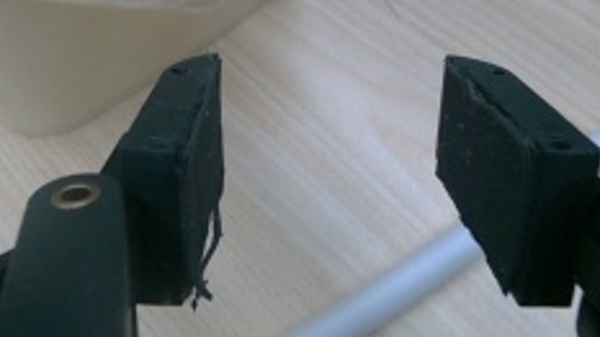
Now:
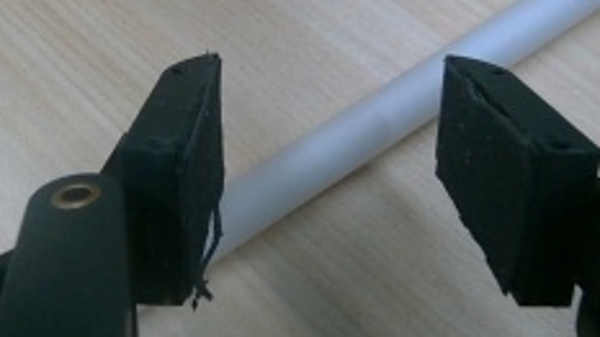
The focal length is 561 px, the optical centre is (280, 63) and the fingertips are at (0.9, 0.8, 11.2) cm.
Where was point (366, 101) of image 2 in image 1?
[339, 304]
